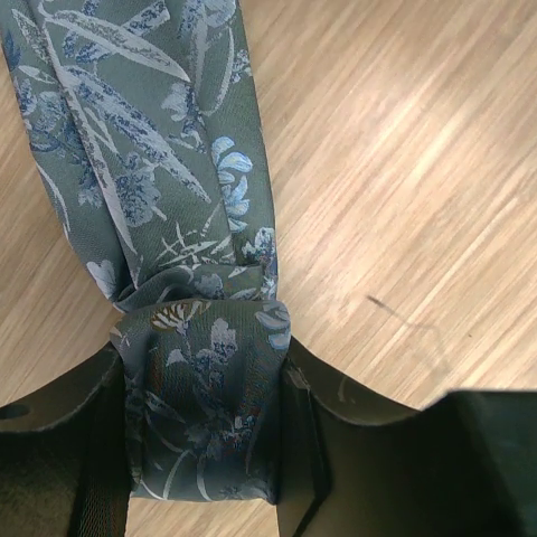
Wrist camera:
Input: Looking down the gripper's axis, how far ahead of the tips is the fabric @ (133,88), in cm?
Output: I'd say 3.4 cm.
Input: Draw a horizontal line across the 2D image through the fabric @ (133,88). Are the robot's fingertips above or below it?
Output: In the 2D image, the robot's fingertips are below the fabric @ (133,88).
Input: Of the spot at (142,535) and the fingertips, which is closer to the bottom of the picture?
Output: The spot at (142,535) is closer to the bottom edge than the fingertips.
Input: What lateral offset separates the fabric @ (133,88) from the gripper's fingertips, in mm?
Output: Approximately 19 mm to the left.
